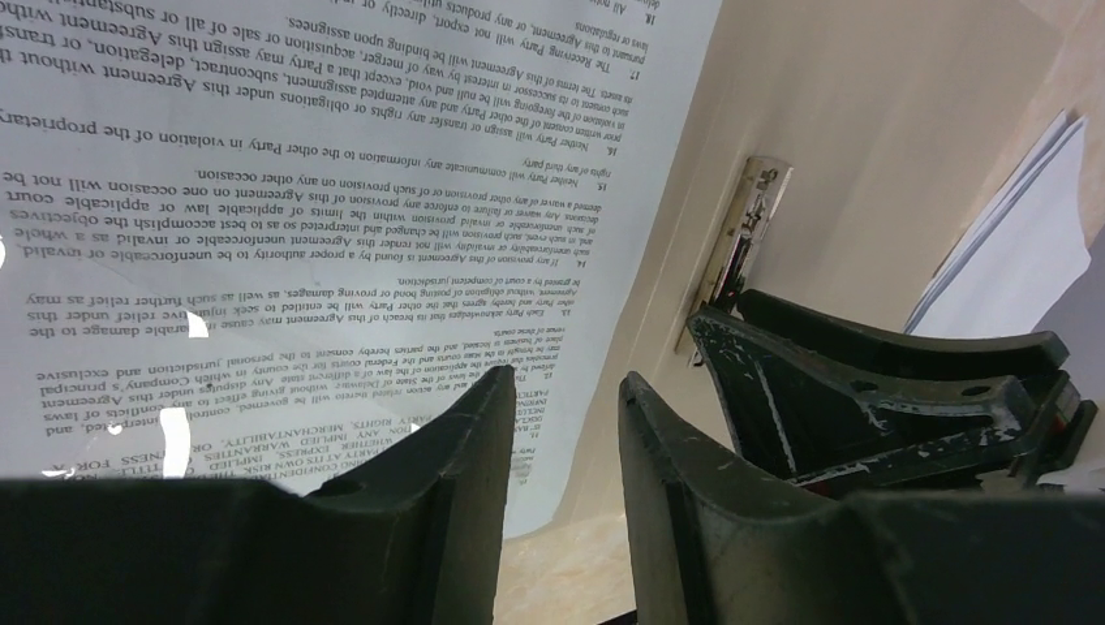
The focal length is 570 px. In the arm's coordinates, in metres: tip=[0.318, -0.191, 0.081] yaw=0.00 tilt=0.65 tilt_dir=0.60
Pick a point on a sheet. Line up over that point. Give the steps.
Sheet: pixel (331, 188)
Spot straight below the gripper: (462, 288)
Error right in the picture ≈ -0.037 m
Error up in the picture ≈ 0.042 m
Picture right, in the arm's axes = (cos(yaw), sin(yaw)) = (cos(0.00), sin(0.00)) = (1.000, 0.000)
Picture up, in the arm's axes = (-sin(yaw), cos(yaw)) = (0.000, 1.000)
Move = error right × picture right + error up × picture up = -0.037 × (1.000, 0.000) + 0.042 × (0.000, 1.000) = (-0.037, 0.042) m
Goal = tip + move = (0.318, -0.191) + (-0.037, 0.042) = (0.281, -0.149) m
Length of the move = √((-0.037)² + 0.042²) = 0.056 m
Already lined up (within 0.02 m)? 0.056 ≥ 0.02, so no
